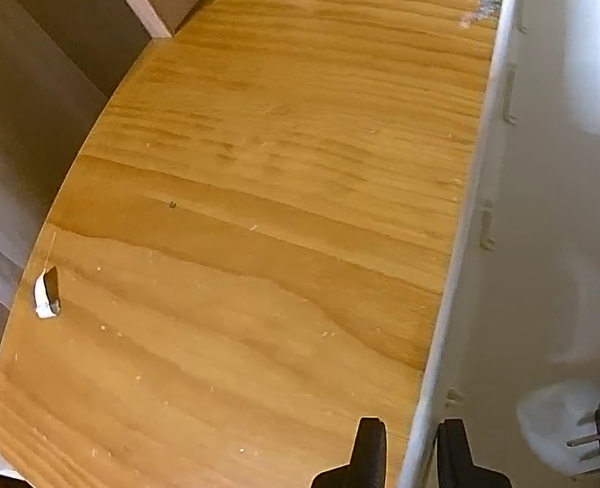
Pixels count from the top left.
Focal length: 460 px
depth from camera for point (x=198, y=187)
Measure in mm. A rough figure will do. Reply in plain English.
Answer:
Roughly 214 millimetres from the viewpoint.
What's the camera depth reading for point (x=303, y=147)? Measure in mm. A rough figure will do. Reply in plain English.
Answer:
About 205 millimetres.
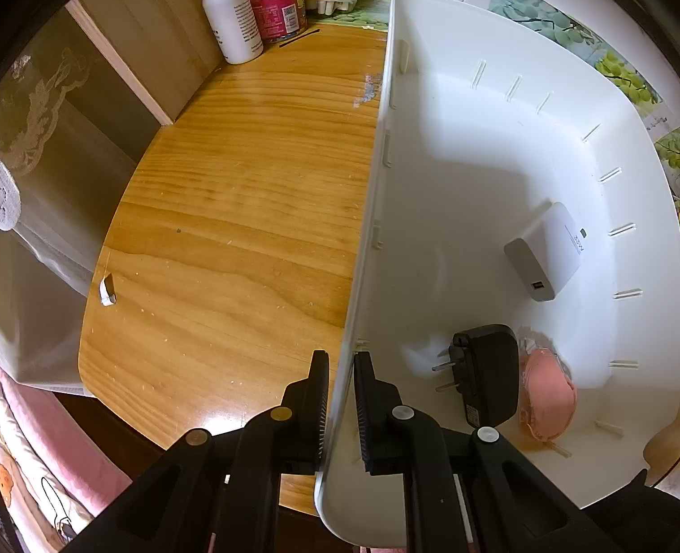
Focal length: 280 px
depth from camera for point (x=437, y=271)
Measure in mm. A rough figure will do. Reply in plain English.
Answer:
Roughly 163 millimetres from the viewpoint.
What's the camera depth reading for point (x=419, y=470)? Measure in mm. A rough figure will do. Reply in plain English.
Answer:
About 52 millimetres.
